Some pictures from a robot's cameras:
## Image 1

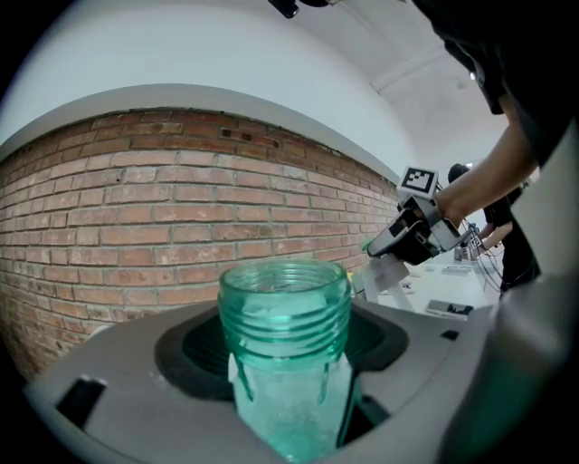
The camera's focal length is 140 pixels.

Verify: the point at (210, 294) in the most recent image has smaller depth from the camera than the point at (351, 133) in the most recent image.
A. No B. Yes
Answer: B.
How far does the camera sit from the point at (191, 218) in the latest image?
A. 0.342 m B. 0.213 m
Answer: A.
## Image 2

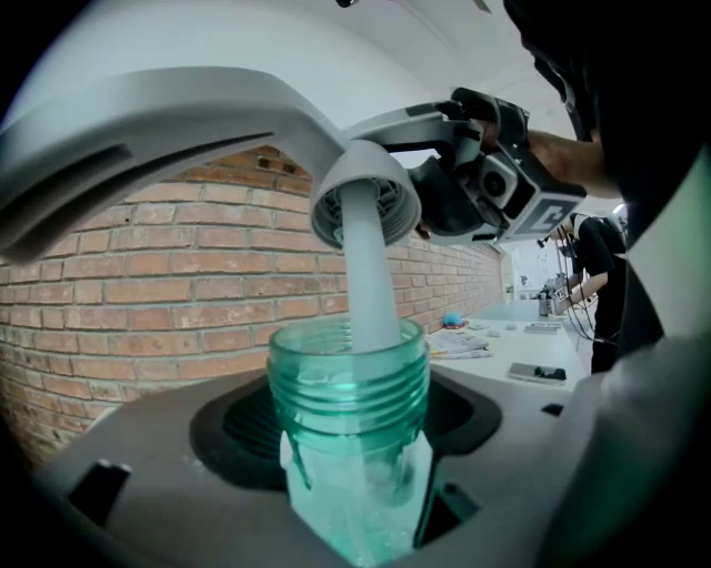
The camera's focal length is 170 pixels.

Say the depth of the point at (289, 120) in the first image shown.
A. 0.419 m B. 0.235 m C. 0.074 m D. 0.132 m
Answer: A.
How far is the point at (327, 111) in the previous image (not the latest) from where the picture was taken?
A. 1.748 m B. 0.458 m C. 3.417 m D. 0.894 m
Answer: B.
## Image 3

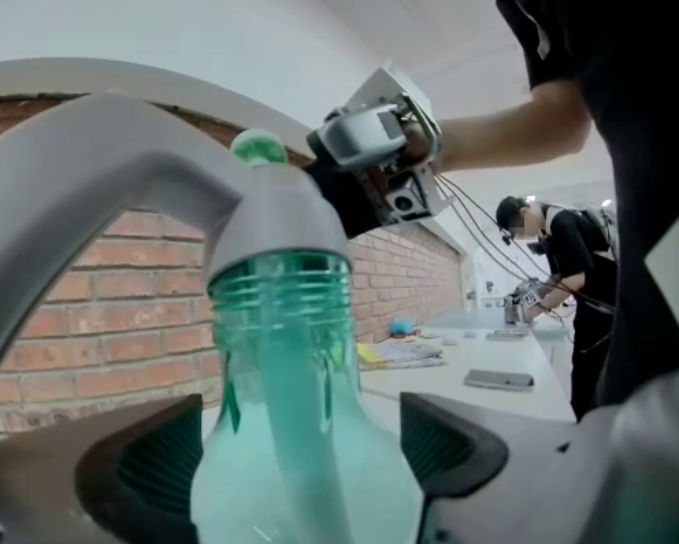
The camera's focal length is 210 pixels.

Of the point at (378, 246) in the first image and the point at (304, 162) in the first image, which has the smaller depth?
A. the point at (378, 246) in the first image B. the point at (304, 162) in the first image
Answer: A.
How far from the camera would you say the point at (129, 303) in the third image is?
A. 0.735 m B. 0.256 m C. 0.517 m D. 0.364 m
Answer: B.
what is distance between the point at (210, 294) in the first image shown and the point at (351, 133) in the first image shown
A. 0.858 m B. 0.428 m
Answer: A.
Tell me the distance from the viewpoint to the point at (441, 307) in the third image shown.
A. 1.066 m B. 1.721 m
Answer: B.
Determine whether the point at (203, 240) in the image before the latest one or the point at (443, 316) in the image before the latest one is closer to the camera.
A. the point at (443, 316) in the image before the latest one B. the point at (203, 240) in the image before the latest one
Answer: B.
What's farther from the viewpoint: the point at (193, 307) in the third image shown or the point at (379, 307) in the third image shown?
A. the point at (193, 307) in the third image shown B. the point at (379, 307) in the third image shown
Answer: B.
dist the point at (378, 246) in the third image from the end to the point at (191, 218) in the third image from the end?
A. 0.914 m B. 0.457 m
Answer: B.
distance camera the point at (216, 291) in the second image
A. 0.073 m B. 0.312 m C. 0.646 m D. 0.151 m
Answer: B.
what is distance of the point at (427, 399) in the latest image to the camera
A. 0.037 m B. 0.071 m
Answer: B.
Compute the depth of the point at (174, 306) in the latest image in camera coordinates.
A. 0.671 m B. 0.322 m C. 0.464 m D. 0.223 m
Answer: B.
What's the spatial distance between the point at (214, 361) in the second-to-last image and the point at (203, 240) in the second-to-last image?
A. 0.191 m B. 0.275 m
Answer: B.
